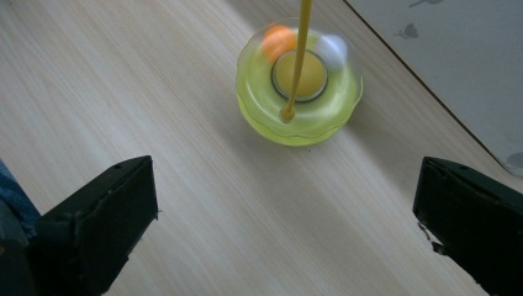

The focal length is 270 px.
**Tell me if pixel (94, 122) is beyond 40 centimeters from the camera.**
no

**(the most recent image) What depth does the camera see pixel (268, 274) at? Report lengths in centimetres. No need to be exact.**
~21 centimeters

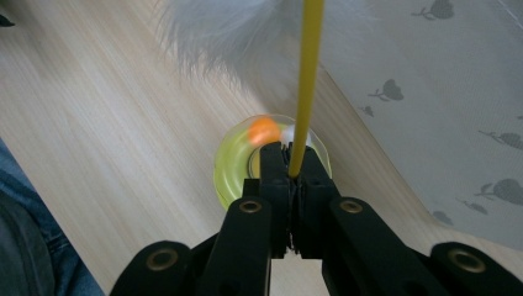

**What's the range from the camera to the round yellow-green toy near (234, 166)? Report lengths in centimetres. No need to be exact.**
~17 centimeters

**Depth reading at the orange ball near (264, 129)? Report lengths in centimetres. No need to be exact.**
~17 centimeters

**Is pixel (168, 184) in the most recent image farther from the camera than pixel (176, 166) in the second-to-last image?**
yes

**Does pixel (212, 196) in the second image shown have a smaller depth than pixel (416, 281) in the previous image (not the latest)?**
no

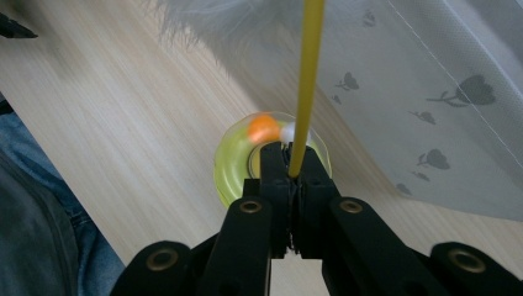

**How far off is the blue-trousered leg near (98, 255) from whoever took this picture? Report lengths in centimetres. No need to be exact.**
~37 centimeters

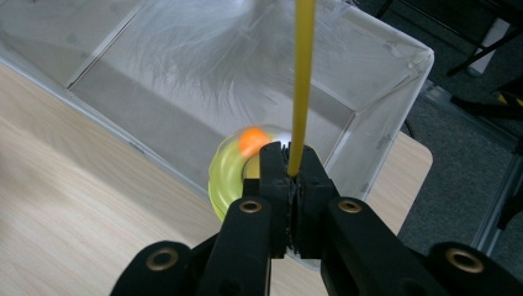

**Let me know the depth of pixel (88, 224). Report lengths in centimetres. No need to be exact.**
~43 centimeters

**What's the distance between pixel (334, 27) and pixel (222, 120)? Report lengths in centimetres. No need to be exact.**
~23 centimeters

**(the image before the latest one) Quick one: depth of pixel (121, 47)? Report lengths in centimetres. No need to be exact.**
~33 centimeters

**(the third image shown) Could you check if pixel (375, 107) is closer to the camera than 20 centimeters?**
no

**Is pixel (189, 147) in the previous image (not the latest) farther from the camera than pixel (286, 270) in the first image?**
yes

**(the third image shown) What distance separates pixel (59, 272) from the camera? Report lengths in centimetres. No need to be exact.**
~33 centimeters

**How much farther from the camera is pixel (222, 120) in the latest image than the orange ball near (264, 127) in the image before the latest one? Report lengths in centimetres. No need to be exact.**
30 centimeters

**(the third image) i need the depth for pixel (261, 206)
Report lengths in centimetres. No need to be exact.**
~8 centimeters

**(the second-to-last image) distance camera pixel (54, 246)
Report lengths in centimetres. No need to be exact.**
~33 centimeters

